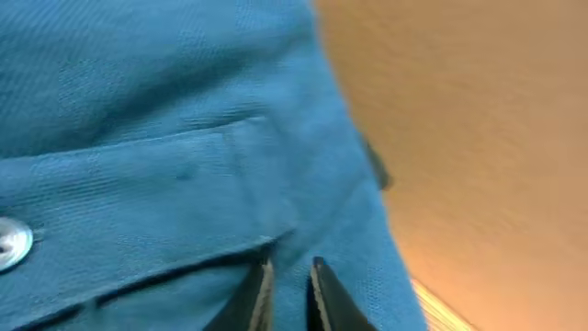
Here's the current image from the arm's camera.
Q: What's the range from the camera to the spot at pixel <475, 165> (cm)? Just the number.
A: 17.0
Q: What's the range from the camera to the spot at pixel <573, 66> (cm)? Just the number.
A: 12.2
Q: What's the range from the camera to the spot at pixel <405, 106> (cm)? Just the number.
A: 16.9
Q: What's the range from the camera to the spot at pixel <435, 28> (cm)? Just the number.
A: 13.8
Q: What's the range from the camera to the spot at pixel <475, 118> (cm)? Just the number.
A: 15.4
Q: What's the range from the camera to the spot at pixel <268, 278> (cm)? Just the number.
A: 7.6
